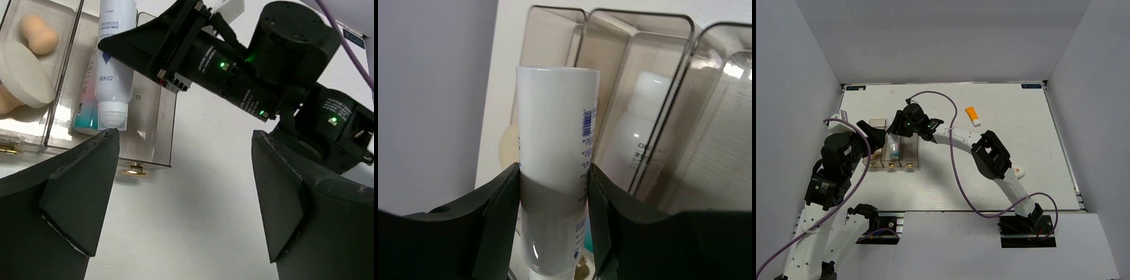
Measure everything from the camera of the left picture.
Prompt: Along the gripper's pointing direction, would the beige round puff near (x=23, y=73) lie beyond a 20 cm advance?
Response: no

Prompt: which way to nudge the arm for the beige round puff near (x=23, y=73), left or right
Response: left

